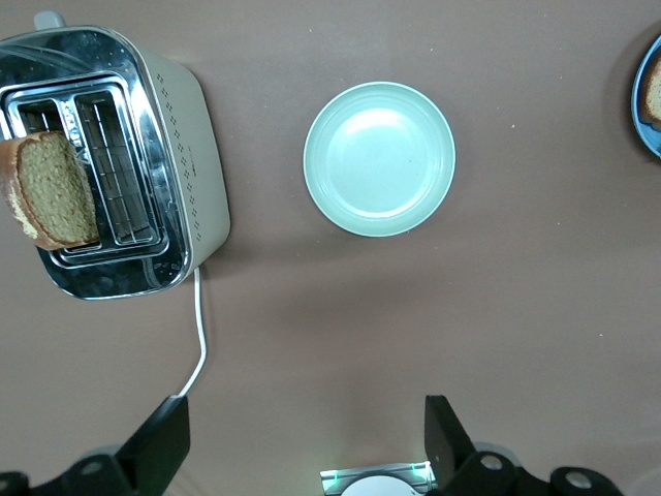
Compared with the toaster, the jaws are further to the right in the image.
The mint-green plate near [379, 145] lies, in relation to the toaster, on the right side of it in the image.
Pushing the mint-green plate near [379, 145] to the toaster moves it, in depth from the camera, closer
